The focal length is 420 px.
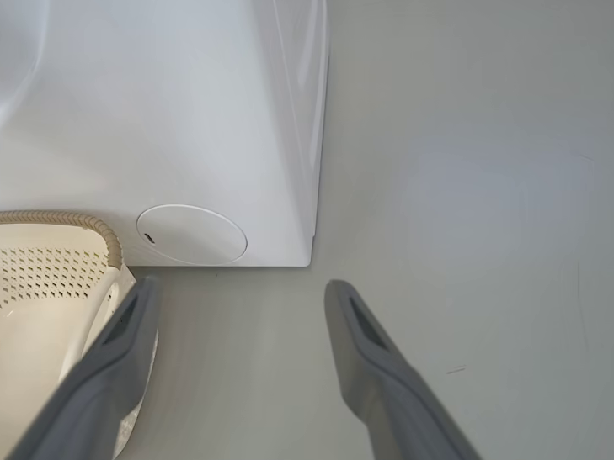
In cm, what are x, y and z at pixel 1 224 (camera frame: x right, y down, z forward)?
(-30.3, -0.5, 36.1)

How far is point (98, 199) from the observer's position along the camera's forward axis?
0.337 m

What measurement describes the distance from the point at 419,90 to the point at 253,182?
34.2 centimetres

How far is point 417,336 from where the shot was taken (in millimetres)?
390

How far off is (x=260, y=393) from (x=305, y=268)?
13.2 cm

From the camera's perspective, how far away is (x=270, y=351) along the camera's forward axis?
39.7cm

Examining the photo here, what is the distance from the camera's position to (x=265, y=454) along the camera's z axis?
0.347 meters

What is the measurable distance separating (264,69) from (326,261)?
24.8 centimetres

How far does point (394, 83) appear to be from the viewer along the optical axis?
0.571m

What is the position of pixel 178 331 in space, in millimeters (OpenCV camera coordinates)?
(-134, 107, 417)

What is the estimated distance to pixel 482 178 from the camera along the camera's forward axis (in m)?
0.473

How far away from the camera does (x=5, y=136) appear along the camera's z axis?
273 mm

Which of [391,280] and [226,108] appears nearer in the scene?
[226,108]

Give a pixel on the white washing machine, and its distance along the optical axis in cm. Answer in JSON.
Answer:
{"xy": [112, 88], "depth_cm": 23.6}

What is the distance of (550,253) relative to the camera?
418 mm

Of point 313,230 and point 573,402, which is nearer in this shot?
point 573,402

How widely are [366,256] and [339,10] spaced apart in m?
0.464

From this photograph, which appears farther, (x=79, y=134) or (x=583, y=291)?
(x=583, y=291)
